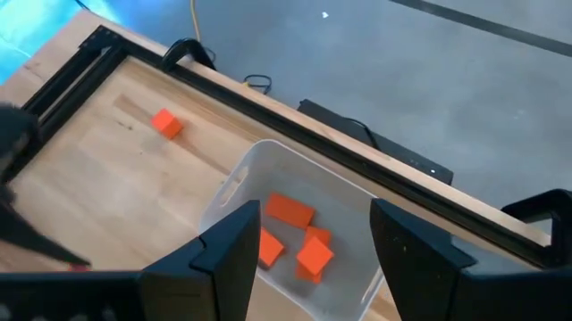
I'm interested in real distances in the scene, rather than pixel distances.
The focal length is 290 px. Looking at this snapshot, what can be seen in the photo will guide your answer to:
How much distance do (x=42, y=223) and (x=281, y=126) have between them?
38.9 centimetres

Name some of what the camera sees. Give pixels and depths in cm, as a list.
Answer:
- orange-red cube (165, 123): 43.9 cm

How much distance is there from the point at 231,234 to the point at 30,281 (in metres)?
0.044

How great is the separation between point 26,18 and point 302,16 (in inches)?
72.06

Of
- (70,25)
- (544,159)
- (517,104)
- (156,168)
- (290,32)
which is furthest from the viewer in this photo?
(290,32)

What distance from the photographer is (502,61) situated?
4.647 ft

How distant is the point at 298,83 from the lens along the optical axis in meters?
1.529

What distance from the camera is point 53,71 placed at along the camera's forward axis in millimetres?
539

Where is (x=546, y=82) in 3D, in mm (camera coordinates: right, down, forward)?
(1198, -372, 1345)

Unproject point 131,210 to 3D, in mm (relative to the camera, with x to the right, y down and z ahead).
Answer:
(-234, 73, 421)

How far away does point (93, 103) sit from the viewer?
19.90 inches

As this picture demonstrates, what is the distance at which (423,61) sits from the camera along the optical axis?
147.6cm

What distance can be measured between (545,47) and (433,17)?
21.64 inches

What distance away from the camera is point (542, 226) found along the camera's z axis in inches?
14.75

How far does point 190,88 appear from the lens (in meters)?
0.493

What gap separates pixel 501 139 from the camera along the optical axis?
127.1 centimetres

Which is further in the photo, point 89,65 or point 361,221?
point 89,65

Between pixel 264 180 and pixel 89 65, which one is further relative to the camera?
pixel 89 65
